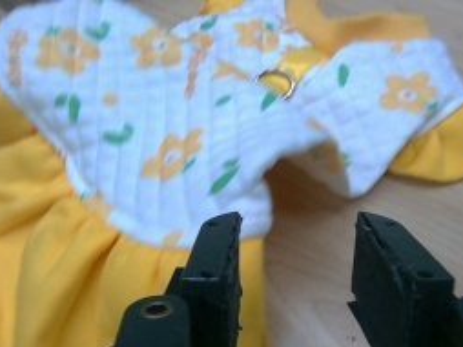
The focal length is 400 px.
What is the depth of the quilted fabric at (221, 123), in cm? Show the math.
Physical span ≈ 20.3 cm
Endpoints: (35, 123), (436, 123)
Span in the image = 436 - 35 = 401 px
Depth = focal length · physical span / span in the image = 400 · 20.3 / 401 = 20.2 cm
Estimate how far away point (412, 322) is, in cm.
7.3
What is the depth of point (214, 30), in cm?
25.3
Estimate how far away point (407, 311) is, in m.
0.07
